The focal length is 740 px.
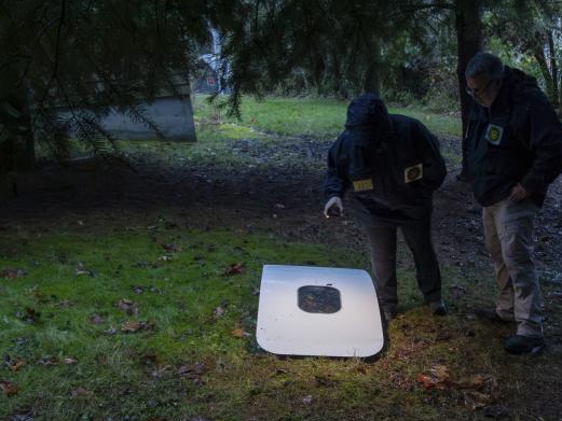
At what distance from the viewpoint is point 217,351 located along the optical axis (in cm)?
510

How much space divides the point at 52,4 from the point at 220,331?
265 cm

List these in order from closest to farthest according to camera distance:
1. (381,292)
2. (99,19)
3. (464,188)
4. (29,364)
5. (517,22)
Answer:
(99,19) < (29,364) < (381,292) < (517,22) < (464,188)

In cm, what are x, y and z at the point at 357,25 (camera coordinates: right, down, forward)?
(45, -108, 437)

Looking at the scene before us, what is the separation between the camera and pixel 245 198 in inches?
380

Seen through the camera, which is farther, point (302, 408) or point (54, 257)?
point (54, 257)

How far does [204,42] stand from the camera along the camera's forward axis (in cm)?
435

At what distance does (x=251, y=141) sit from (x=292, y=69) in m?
9.39

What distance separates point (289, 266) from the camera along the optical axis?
5782 millimetres

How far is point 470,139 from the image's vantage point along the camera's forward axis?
5.11m

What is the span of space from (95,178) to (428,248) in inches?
106

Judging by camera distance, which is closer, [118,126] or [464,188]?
[464,188]

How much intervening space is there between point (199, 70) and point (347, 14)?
0.91 meters

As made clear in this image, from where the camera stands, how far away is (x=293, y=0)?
4.22 meters

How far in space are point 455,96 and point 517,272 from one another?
51.7 feet

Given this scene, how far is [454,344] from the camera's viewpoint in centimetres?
522

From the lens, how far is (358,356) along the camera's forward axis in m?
5.02

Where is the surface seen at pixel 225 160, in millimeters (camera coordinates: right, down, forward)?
(-864, -786, 12055)

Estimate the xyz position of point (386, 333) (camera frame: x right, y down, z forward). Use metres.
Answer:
(0.78, 0.91, 5.34)

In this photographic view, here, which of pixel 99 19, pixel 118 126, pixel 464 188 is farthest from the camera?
pixel 118 126

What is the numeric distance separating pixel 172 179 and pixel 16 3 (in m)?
6.82

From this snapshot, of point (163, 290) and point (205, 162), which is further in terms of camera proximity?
point (205, 162)

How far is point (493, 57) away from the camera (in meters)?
4.65
